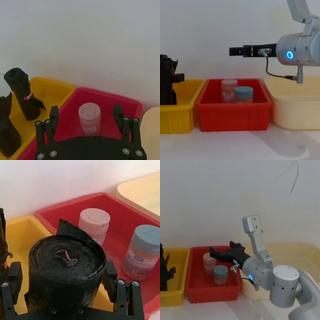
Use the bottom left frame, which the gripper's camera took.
Find the depth of the surface at 18,271.
Approx. 15.3 cm.
What's the z-distance of the upright garbage bag seen at 65,261 from the camera?
Approx. 12.3 cm.
If you stretched a string from the surface at 144,185 straight to the upright garbage bag seen at 65,261, how long would it be?
Approx. 47.6 cm.
What is the depth value of the surface at 109,256?
Approx. 38.4 cm.
